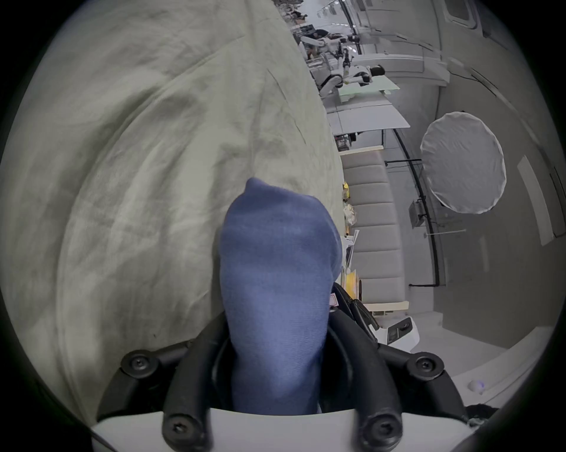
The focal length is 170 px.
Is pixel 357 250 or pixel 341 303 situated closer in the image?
pixel 341 303

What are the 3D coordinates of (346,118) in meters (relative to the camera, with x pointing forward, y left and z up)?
(2.601, -1.204, 2.060)

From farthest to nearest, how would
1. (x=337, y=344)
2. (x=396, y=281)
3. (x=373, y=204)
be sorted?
(x=373, y=204) > (x=396, y=281) > (x=337, y=344)

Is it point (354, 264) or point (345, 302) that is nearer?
point (345, 302)

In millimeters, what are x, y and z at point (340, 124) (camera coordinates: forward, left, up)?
(2565, -1054, 1876)

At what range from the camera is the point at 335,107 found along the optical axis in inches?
113.96

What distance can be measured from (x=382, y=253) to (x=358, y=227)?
219 millimetres

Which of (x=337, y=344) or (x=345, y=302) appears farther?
(x=345, y=302)

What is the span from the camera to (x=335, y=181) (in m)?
0.722

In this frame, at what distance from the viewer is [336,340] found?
0.062 metres

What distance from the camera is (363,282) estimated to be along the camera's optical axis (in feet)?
2.846

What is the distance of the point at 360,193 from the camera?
1.038 m

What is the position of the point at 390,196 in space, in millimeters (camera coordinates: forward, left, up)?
(945, -707, 201)

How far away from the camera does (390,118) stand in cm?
214.4

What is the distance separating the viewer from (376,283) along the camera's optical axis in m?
0.835

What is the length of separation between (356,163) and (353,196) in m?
0.291

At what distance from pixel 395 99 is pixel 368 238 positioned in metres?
7.517

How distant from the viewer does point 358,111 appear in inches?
100.53

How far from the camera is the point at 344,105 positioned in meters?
2.824

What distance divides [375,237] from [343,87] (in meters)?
3.519

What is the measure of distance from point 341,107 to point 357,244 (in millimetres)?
3313

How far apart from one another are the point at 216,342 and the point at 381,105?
396.6cm

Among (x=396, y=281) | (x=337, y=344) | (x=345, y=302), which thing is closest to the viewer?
(x=337, y=344)
